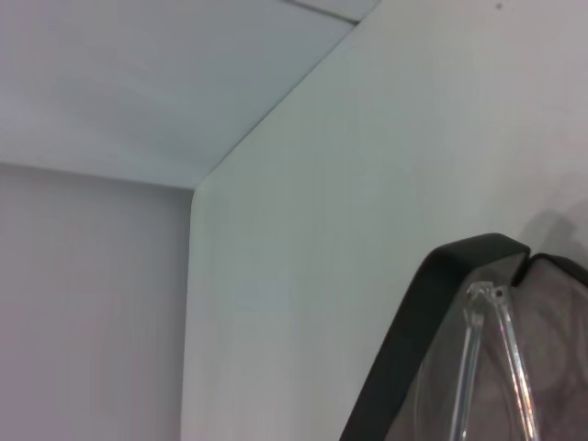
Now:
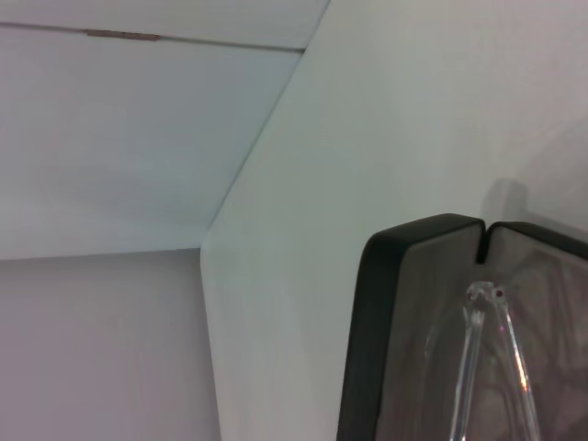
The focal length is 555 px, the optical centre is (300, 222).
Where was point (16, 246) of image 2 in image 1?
[12, 152]
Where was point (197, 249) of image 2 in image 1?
[191, 191]
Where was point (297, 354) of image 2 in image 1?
[283, 319]
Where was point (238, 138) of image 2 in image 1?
[265, 94]
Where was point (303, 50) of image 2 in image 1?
[357, 22]
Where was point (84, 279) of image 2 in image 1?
[74, 198]
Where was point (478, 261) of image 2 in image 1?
[513, 284]
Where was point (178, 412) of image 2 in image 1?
[144, 345]
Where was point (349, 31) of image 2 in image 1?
[413, 18]
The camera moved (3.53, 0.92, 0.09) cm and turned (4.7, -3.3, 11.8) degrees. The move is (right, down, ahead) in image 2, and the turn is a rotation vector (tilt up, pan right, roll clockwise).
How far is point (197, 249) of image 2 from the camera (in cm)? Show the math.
Same point in image 1: (191, 191)
Lens distortion: small
Corrected for the turn = (191, 191) rotated by (-4.7, 3.3, -11.8) degrees = (224, 256)
Parallax in x = 224 - 197 = 27 px
Pixels from centre = 224 - 300 = -76 px
Depth = (focal length · move right - pixels from centre · move ahead) / parallax = (555 · 3.53 - (-76) · 0.09) / 27 = (1959.15 - (-6.84)) / 27 = 1965.99 / 27 = 72.8 cm
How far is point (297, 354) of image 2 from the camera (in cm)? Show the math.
Same point in image 1: (283, 319)
Lens distortion: small
Corrected for the turn = (283, 319) rotated by (-4.7, 3.3, -11.8) degrees = (340, 365)
Parallax in x = 340 - 297 = 43 px
Pixels from centre = 340 - 300 = 40 px
Depth = (focal length · move right - pixels from centre · move ahead) / parallax = (555 · 3.53 - 40 · 0.09) / 43 = (1959.15 - 3.6) / 43 = 1955.55 / 43 = 45.5 cm
